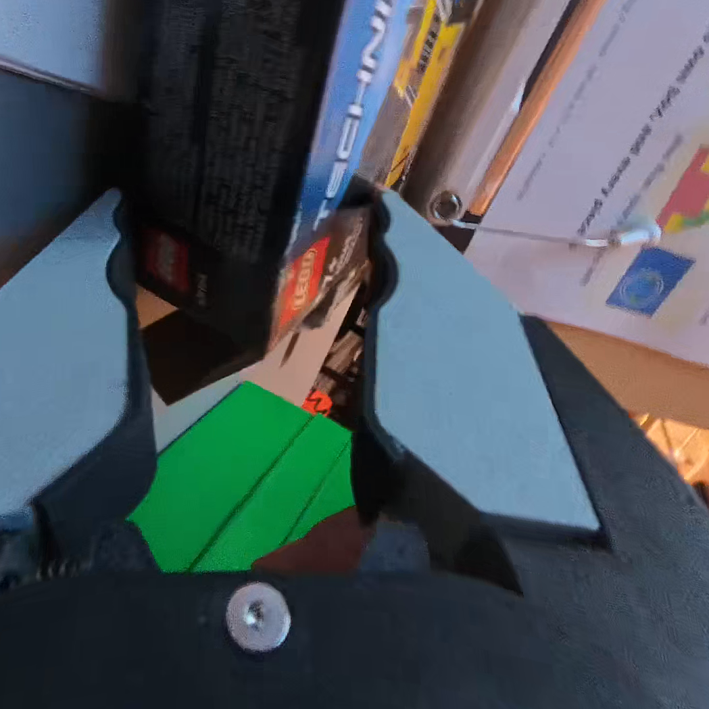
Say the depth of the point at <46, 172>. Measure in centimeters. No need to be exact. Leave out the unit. 11
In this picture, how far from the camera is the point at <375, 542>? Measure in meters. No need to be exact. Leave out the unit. 0.07
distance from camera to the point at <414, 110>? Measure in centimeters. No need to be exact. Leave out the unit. 14
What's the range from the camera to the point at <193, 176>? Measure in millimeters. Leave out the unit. 108
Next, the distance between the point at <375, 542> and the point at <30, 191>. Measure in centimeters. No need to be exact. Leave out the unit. 10
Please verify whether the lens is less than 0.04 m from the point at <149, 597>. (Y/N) N.
